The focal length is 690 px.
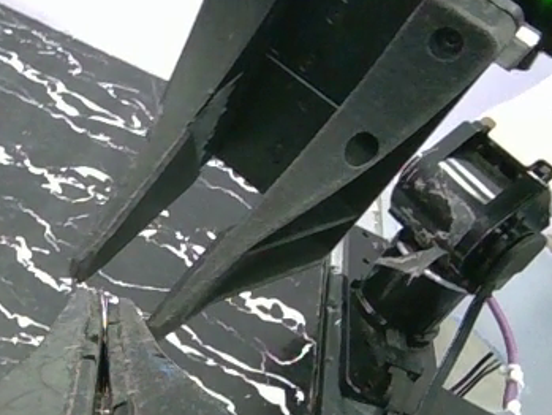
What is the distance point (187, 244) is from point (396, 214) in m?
0.144

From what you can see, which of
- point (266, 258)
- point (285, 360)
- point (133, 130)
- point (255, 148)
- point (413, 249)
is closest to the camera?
point (266, 258)

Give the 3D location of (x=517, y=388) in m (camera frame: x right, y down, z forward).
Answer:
(0.171, 0.133, 0.547)

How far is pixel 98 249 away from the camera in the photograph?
0.198m

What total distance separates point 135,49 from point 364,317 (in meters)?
0.373

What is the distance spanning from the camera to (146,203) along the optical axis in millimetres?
204

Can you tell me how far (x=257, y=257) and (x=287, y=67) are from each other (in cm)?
6.0

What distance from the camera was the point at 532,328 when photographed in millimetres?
639

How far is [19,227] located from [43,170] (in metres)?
0.072

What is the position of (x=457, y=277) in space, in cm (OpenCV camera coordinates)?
(11.2, 4.6, 47.6)

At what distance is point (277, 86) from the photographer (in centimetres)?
22.3

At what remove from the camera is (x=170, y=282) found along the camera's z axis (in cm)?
45.3

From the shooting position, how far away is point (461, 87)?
18.3 centimetres

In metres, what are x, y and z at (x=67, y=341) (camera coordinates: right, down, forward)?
(-0.034, 0.022, 0.106)

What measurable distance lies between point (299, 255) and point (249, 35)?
0.240ft

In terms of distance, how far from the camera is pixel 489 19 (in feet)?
0.582

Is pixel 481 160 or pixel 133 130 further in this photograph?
pixel 133 130

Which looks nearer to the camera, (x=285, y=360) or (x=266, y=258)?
(x=266, y=258)

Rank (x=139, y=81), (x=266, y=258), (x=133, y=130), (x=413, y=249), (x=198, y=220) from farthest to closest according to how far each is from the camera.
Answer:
(x=139, y=81), (x=133, y=130), (x=198, y=220), (x=413, y=249), (x=266, y=258)

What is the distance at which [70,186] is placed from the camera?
1.582 ft

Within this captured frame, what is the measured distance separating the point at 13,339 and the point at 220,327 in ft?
0.460

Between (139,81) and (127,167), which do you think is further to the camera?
(139,81)

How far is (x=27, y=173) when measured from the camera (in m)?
0.469
